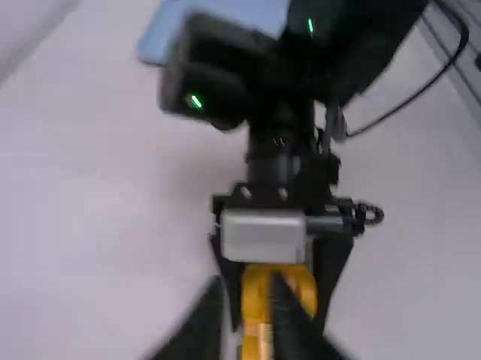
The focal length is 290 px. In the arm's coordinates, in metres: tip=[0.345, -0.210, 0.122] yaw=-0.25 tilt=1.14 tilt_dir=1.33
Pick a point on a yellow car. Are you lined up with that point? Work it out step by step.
Yellow car: at (255, 289)
Going straight down, the gripper lands at: (255, 354)
Offset right in the picture: about 0.001 m
Offset up in the picture: about 0.044 m
Picture right, in the arm's axes = (cos(yaw), sin(yaw)) = (cos(-0.25), sin(-0.25)) = (0.969, -0.247)
Picture up, in the arm's axes = (-sin(yaw), cos(yaw)) = (0.247, 0.969)
Move = offset right * picture right + offset up * picture up = 0.001 * (0.969, -0.247) + 0.044 * (0.247, 0.969) = (0.012, 0.042) m
New position = tip + move = (0.345, -0.210) + (0.012, 0.042) = (0.357, -0.168) m
Length of the move = sqrt(0.012^2 + 0.042^2) = 0.044 m
Lined up (within 0.02 m)? 0.044 >= 0.02, so no
